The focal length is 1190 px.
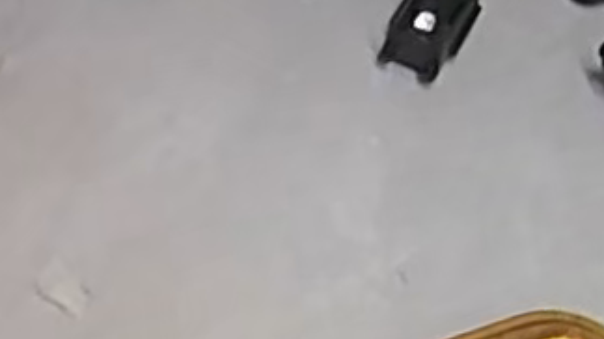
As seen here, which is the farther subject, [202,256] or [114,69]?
[114,69]

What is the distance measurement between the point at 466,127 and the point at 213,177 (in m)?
0.062

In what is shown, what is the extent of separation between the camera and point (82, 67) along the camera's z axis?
0.934 feet

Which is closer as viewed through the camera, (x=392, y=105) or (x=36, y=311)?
(x=36, y=311)

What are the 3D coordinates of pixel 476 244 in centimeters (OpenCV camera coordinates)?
(3.9, 1.7, 26.5)

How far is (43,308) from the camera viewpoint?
9.84 inches

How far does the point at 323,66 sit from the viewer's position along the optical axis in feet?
0.948

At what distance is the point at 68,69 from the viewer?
0.284 m

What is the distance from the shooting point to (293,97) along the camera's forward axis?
284 millimetres

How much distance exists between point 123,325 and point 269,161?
0.052 metres

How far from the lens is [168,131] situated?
0.276 metres

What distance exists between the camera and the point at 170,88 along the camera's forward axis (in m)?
0.283

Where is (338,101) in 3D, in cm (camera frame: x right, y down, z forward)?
(0.9, -1.6, 28.4)

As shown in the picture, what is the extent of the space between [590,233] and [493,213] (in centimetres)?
2.2

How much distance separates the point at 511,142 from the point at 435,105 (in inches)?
0.79

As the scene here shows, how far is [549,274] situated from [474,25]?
6.9 cm

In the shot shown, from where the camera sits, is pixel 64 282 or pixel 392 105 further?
pixel 392 105

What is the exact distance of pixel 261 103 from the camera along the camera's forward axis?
11.13 inches

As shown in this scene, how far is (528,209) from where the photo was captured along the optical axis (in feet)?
0.893

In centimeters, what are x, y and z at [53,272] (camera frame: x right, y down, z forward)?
(-5.4, 2.2, 25.4)
